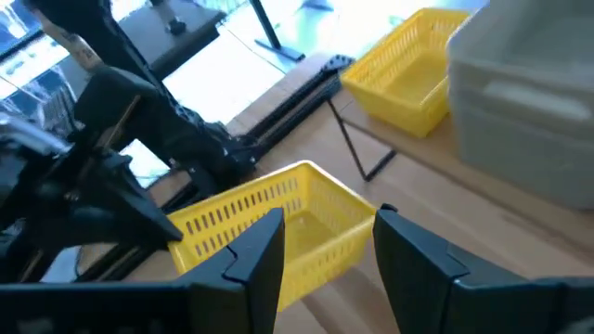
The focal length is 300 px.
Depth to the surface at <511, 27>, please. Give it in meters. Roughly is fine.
approx. 0.27 meters
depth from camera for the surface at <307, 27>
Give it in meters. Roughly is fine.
approx. 2.90 meters
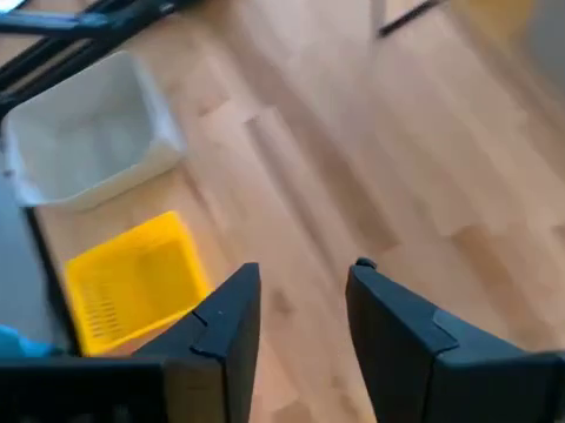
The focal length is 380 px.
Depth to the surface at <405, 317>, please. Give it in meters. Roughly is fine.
approx. 0.07 meters
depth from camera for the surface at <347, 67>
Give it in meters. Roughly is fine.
approx. 0.49 meters
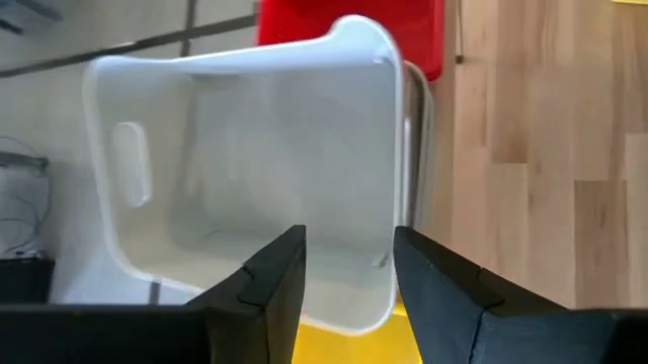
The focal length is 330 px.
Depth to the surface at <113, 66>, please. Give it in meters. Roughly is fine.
approx. 0.21 meters
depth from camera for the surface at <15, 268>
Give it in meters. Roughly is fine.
approx. 2.03 meters
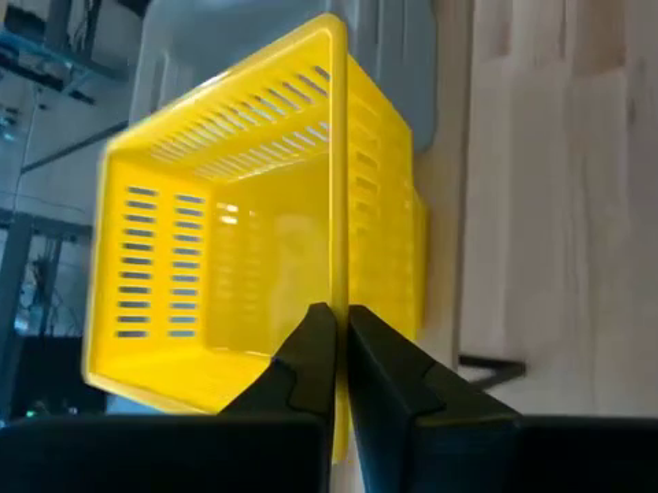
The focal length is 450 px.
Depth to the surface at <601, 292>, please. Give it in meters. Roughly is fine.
approx. 0.36 meters
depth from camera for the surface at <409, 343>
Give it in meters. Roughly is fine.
approx. 0.08 meters
